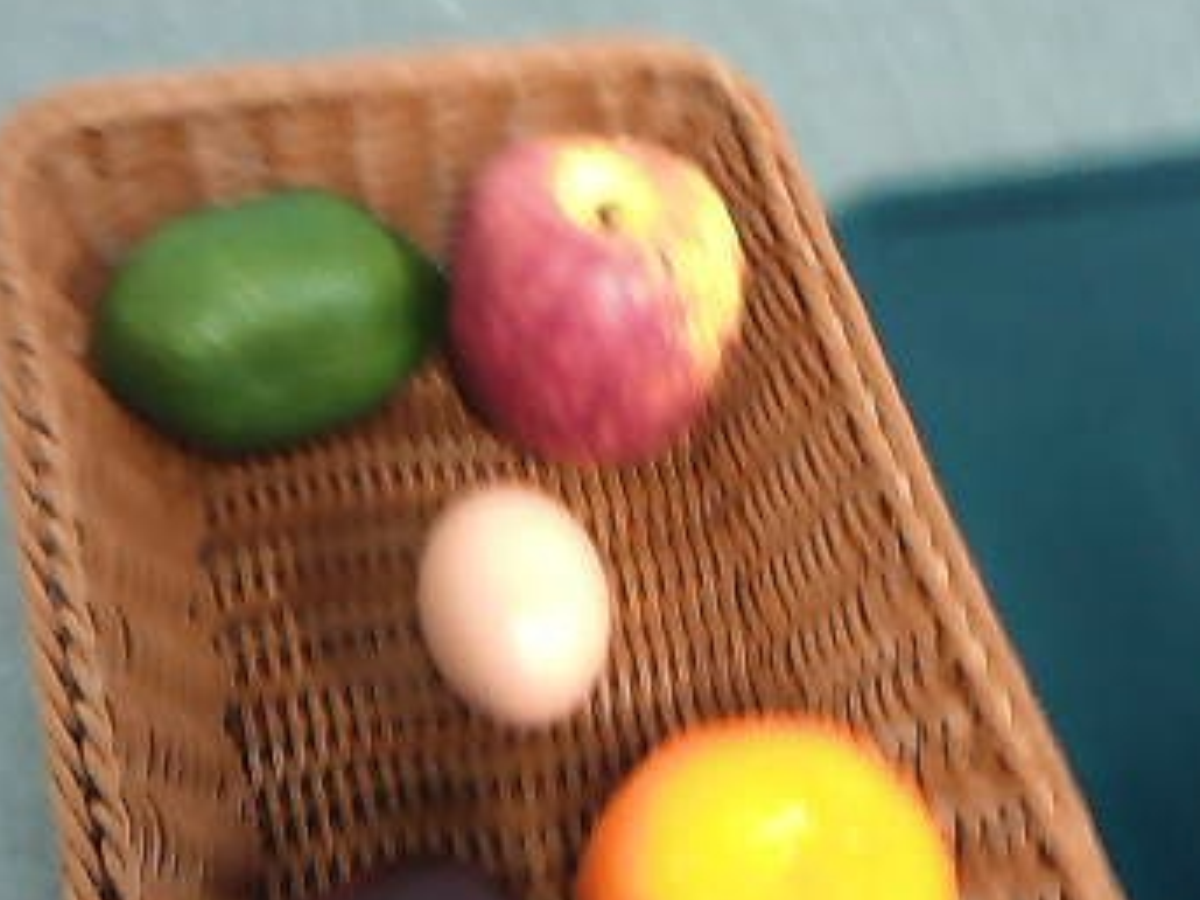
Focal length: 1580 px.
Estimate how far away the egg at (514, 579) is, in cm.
36.7
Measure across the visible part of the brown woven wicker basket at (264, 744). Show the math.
True span ≈ 19.6 cm
Edge pixels: (45, 741), (971, 571)
Span in the image = √((971 − 45)² + (741 − 571)²) = 941 px
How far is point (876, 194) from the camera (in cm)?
47.8
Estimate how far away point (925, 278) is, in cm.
46.9
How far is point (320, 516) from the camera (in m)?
0.397
